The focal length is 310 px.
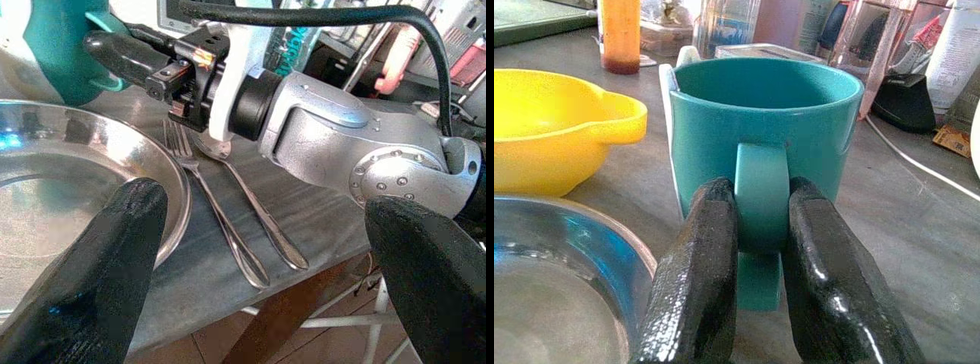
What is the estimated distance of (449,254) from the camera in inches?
2.61

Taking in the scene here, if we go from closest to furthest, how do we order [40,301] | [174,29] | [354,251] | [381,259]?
[40,301], [381,259], [354,251], [174,29]

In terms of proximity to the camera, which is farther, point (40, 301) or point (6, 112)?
point (6, 112)

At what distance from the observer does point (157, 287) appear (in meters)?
0.176

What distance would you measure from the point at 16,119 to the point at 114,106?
113 mm

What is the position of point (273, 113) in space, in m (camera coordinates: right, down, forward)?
(0.016, -0.040, 0.181)

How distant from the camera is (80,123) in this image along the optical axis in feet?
0.716

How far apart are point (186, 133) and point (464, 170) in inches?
9.12

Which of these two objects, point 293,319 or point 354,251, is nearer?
point 354,251

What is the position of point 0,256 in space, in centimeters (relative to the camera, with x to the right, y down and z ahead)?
(-12.5, 3.8, 15.6)

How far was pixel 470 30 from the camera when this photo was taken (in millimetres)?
846

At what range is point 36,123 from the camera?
0.207m

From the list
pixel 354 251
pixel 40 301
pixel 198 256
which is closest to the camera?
pixel 40 301

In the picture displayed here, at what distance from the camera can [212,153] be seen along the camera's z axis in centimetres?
29.4

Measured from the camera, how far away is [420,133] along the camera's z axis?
0.591 feet

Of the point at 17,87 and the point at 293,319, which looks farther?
the point at 293,319

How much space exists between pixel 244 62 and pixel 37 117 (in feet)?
0.480

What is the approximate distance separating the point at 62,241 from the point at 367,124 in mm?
188

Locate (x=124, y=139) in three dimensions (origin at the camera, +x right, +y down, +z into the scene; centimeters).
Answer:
(-8.8, -3.1, 22.5)

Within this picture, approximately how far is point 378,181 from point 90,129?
196 mm

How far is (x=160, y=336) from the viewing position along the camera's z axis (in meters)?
0.158

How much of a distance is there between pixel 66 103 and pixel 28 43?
1.78 inches

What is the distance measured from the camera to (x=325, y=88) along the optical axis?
0.602 feet
